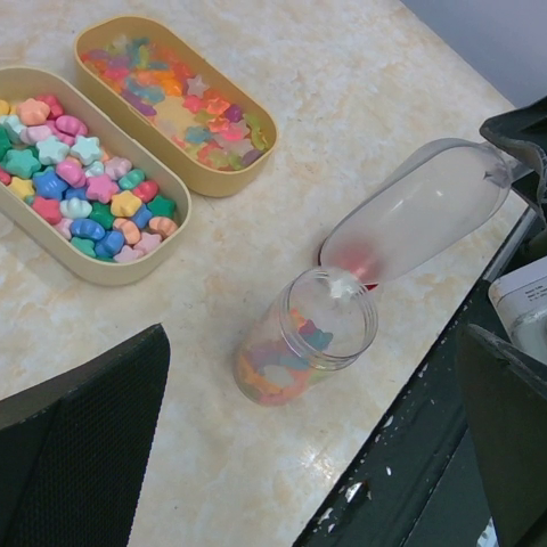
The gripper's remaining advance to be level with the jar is 3.5 inches.
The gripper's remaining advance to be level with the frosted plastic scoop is 5.4 inches.
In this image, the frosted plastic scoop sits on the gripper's right.
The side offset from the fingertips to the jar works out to 0.1 inches to the right.
